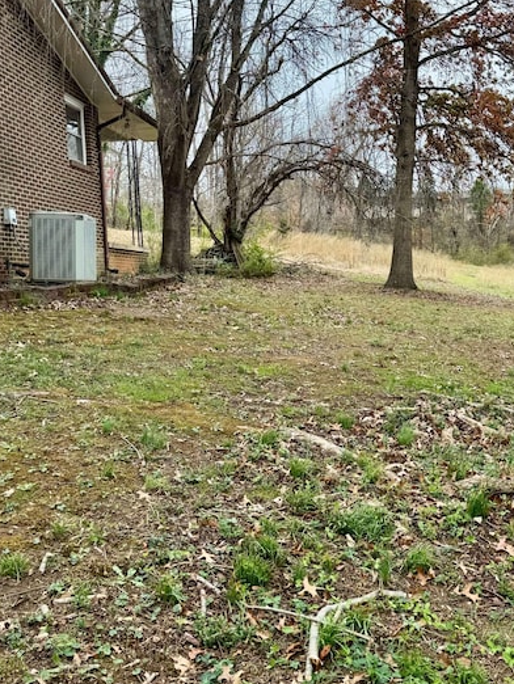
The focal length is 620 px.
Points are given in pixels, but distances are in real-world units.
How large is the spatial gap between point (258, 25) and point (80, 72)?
371cm

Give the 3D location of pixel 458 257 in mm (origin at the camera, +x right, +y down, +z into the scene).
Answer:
(11275, -4736, 33851)

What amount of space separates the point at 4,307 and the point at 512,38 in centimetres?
1200

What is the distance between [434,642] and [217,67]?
12921mm

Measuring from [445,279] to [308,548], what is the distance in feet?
64.7

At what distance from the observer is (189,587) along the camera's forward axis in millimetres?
2446

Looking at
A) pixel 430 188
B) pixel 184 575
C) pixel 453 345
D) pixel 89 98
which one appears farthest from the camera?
pixel 430 188

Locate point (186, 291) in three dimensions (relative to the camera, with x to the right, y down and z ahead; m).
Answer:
(-1.15, -0.85, 10.57)

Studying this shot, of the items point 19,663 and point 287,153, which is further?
point 287,153

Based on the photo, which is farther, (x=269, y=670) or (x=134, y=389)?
(x=134, y=389)

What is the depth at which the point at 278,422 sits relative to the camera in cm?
415

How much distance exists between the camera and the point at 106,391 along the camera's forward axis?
14.8 ft

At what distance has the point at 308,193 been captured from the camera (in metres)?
22.1

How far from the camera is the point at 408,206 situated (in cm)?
1439

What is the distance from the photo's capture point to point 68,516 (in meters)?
2.85

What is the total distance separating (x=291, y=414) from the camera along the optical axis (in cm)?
431

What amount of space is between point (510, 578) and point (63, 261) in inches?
313

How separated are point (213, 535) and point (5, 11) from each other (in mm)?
9702

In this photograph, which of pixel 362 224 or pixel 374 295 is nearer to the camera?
pixel 374 295

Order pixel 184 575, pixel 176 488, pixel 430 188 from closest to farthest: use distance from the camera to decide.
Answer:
pixel 184 575 → pixel 176 488 → pixel 430 188

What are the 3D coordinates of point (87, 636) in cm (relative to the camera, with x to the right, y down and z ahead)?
(-57, 100, 219)

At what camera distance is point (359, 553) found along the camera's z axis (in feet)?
8.85

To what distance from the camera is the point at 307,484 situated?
3.27 m
